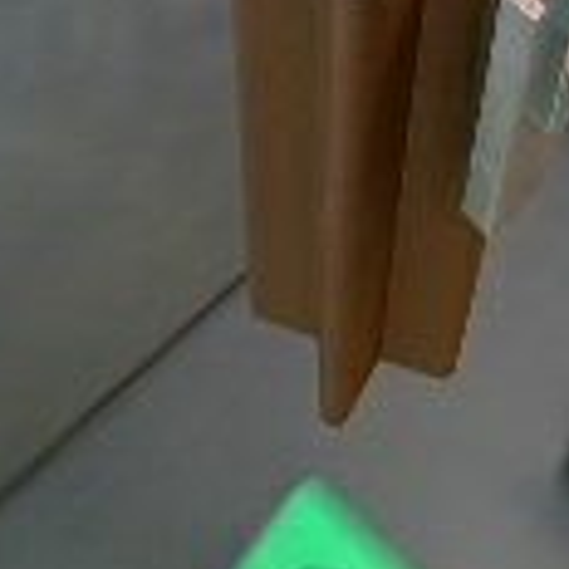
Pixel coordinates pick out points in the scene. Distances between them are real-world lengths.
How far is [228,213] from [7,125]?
0.140 metres

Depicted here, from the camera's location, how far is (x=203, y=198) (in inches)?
19.25

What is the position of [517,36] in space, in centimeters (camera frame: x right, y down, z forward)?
(3.3, -2.6, 10.4)

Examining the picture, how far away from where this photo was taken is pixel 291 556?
0.362m

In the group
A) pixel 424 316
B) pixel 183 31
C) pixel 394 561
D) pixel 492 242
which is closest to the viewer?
pixel 424 316

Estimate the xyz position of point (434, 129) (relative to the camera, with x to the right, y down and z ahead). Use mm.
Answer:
(27, -21, 135)

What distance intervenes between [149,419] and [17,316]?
8.6 cm

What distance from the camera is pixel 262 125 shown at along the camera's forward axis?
0.145 meters

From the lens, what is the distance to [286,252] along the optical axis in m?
0.163

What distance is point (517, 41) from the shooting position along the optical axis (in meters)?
0.105

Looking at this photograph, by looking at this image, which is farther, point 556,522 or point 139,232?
point 139,232

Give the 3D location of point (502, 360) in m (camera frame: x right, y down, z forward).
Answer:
(0.139, 0.036, 0.484)

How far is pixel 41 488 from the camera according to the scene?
0.433 meters

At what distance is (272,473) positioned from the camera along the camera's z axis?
1.445 feet

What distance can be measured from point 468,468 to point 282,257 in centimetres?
31.2

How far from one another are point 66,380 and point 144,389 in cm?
4.6

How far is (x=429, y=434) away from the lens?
456 millimetres

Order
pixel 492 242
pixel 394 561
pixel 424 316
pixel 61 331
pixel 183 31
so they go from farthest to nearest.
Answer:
pixel 492 242 > pixel 183 31 > pixel 61 331 > pixel 394 561 > pixel 424 316

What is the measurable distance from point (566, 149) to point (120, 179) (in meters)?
0.345

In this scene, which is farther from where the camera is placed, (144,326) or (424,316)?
(144,326)

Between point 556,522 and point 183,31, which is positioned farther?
point 183,31

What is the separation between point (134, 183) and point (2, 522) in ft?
0.518

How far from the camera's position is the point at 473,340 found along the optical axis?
491 millimetres
